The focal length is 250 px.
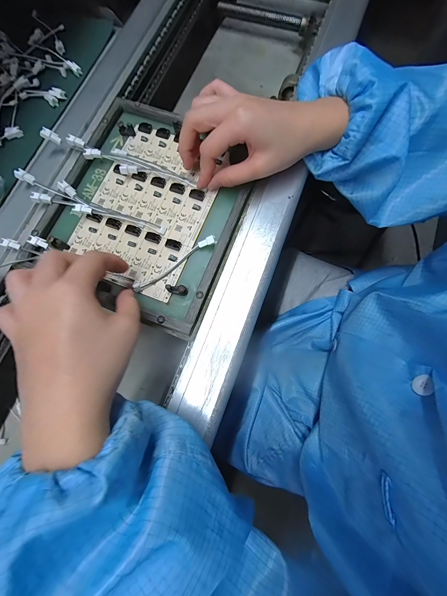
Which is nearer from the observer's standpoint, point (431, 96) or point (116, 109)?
point (431, 96)

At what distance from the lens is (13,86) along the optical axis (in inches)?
12.62

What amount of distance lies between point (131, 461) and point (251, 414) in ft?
1.053

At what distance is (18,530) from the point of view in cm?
11.0

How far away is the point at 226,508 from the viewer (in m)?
0.174

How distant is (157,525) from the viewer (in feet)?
0.451

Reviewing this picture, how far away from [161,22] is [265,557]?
618 millimetres

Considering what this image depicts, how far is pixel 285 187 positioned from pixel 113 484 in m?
0.294

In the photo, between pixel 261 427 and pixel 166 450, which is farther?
pixel 261 427

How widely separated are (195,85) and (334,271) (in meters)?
0.422

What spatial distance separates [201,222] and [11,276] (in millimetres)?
176

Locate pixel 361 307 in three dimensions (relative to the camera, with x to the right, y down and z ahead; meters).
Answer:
(0.182, 0.013, 0.335)

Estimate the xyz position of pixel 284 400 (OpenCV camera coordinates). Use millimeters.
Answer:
(102, 173, 430)

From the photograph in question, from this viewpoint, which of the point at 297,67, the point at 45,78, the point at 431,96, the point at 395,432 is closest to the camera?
the point at 395,432

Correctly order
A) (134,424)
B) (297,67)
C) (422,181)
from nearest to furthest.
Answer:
(134,424)
(422,181)
(297,67)

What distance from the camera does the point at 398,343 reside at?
281 millimetres

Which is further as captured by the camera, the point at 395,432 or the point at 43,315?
the point at 395,432

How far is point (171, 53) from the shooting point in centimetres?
39.2

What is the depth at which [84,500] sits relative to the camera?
0.118m

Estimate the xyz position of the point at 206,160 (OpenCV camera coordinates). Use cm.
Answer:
(-1.6, -13.6, 25.3)

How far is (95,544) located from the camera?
0.135m

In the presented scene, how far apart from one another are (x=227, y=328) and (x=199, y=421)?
0.084 meters

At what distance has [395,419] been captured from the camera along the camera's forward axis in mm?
228
